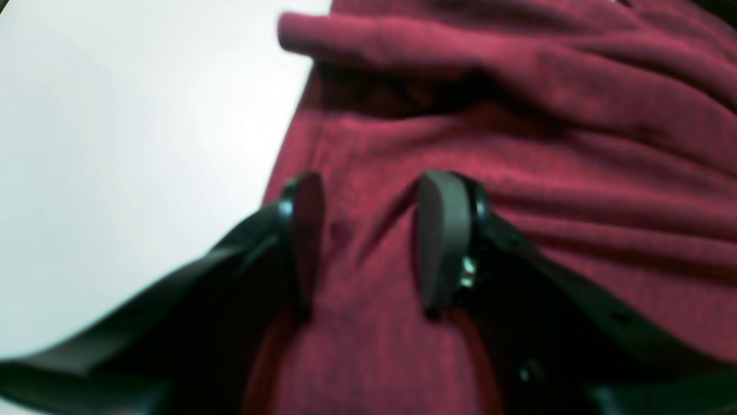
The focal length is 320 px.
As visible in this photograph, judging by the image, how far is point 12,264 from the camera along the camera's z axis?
0.451ft

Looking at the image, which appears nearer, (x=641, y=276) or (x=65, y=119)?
(x=641, y=276)

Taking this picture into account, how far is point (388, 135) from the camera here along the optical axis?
0.423 ft

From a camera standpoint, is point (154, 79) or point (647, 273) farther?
point (154, 79)

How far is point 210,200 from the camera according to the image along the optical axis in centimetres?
13.5

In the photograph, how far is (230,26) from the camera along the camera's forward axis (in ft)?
0.536

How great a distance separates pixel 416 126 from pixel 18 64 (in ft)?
0.739

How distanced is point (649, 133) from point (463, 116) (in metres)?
0.070

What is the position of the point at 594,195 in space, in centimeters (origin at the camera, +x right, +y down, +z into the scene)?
(8.3, -0.4, 11.5)

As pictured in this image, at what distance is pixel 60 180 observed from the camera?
0.148 metres

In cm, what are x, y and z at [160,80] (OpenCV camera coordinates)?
(-10.2, -6.2, 15.9)

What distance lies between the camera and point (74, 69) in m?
0.170

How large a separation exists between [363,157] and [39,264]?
14.5 centimetres

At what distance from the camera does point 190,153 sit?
143mm

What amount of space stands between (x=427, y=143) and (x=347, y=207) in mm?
42

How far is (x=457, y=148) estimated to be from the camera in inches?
5.10

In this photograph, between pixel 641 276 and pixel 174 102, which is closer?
pixel 641 276

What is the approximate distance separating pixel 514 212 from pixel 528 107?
0.043 metres

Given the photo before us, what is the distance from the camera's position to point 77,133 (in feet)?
0.511

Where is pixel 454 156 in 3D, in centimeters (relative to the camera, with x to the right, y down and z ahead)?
(3.5, -2.1, 12.8)

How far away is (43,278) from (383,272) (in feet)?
0.468
